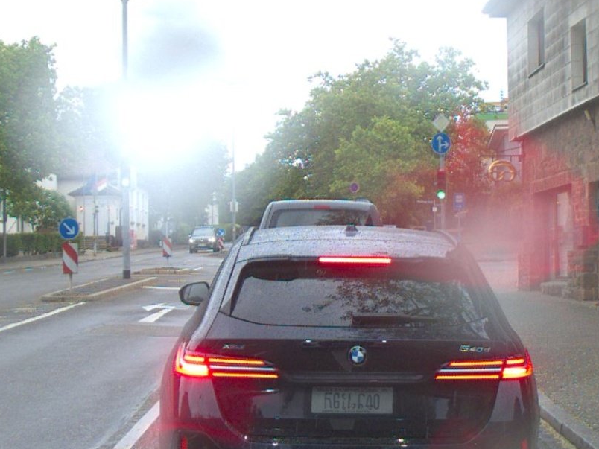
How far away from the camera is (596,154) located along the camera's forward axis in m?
21.0

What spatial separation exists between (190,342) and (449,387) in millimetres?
1173

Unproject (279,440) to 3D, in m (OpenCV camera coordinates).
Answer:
(-0.09, 0.92, 5.38)

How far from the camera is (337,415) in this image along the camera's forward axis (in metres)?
5.23

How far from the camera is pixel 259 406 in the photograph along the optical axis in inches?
208

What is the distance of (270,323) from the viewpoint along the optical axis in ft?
17.3

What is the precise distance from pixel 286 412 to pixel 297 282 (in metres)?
0.54

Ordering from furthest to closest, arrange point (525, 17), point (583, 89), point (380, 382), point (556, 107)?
point (525, 17) → point (556, 107) → point (583, 89) → point (380, 382)

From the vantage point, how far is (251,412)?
5.30m

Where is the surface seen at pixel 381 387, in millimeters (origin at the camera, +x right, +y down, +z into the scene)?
(357, 677, 5235)

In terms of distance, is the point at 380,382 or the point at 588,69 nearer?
the point at 380,382

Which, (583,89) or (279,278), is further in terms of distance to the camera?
(583,89)

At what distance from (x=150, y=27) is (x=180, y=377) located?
2754 centimetres

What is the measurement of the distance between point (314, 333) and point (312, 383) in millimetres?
330

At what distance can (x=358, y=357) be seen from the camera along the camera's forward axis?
17.3ft

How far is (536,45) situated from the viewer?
25035 mm

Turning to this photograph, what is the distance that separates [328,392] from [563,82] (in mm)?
17895

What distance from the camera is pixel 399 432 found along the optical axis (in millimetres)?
5231

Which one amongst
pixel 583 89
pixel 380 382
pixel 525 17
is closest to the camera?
pixel 380 382

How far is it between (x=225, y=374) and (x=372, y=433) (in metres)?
0.70

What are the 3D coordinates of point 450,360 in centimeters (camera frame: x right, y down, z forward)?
(67, 57, 530)

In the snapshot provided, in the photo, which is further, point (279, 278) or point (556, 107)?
point (556, 107)

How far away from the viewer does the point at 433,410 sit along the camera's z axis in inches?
207
